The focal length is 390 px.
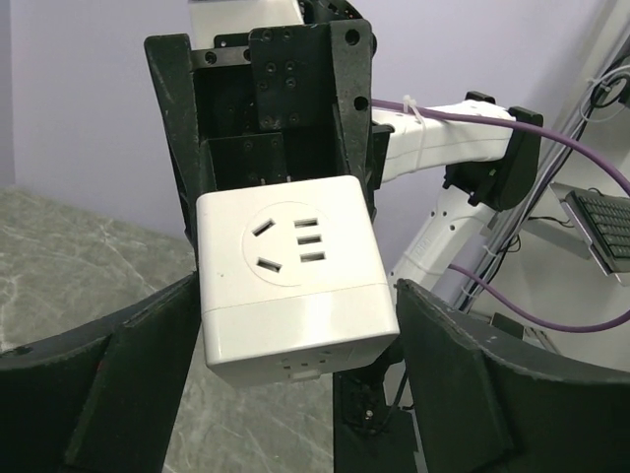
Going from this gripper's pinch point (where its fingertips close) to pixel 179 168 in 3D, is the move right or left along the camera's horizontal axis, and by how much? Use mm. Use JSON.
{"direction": "left", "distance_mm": 53}

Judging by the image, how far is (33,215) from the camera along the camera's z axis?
0.723m

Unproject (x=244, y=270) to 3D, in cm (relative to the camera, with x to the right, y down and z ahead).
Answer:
(-2.1, 1.0, 11.9)

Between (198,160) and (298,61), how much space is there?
75 millimetres

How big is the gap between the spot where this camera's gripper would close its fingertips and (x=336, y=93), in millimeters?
96

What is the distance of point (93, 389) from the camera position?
0.075 meters

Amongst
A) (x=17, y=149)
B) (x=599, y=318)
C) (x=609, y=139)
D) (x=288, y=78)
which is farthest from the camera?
(x=599, y=318)

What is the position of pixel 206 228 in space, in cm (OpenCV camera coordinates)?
(-3.5, -0.4, 12.6)

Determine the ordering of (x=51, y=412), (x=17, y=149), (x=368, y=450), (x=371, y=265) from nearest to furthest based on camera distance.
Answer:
(x=51, y=412) → (x=371, y=265) → (x=368, y=450) → (x=17, y=149)

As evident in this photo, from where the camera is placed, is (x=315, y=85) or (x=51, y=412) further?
(x=315, y=85)

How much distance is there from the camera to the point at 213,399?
0.507 m

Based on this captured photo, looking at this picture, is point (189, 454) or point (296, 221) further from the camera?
point (189, 454)

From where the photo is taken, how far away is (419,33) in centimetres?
65.2

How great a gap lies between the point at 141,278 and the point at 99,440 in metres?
0.646

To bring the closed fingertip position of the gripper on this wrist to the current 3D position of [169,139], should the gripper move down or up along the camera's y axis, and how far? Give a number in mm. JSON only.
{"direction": "up", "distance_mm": 63}

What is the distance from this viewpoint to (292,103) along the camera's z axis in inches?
8.03

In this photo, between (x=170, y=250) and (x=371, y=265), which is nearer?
(x=371, y=265)

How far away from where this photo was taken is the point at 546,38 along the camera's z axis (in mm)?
646

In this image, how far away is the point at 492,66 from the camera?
669 mm

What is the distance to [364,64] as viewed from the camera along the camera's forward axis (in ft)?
0.610

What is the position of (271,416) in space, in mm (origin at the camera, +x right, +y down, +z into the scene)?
(-57, 238, 515)

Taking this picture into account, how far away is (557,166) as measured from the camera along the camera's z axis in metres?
0.693

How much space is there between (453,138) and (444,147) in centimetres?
1.3

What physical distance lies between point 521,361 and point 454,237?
442 millimetres

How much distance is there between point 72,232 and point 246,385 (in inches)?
28.53

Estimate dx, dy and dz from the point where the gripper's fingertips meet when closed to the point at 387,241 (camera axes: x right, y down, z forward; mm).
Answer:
(167, -11, 694)

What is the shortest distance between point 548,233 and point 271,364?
2.731 feet
